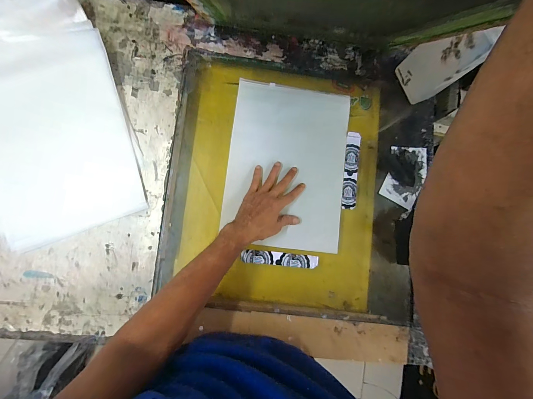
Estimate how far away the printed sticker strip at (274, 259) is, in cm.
51.9
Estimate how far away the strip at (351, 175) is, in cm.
54.9
